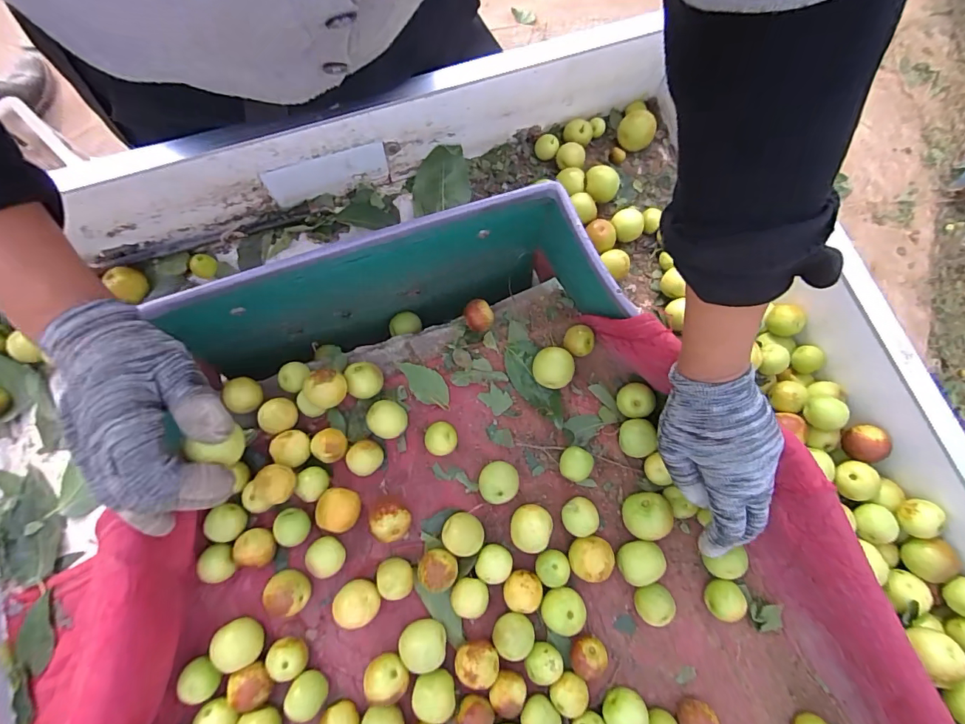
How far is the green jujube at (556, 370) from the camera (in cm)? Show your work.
Opposite edges: (531, 368), (575, 368)
Real span ≈ 4.2 cm
Span in the image = 575 − 531 = 44 px
Focal length ≈ 450 px
Depth = focal length × real span ÷ span in the image = 450 × 4.2 ÷ 44 = 43.0 cm
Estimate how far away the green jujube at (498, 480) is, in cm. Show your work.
Opposite edges: (499, 460), (499, 505)
Real span ≈ 4.0 cm
Span in the image = 505 − 460 = 45 px
Depth = focal length × real span ÷ span in the image = 450 × 4.0 ÷ 45 = 40.0 cm
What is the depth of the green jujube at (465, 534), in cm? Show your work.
Opposite edges: (462, 511), (462, 557)
Real span ≈ 4.0 cm
Span in the image = 557 − 511 = 46 px
Depth = focal length × real span ÷ span in the image = 450 × 4.0 ÷ 46 = 39.1 cm
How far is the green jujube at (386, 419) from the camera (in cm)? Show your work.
Opposite edges: (365, 419), (408, 419)
Real span ≈ 3.9 cm
Span in the image = 408 − 365 = 43 px
Depth = focal length × real span ÷ span in the image = 450 × 3.9 ÷ 43 = 40.8 cm
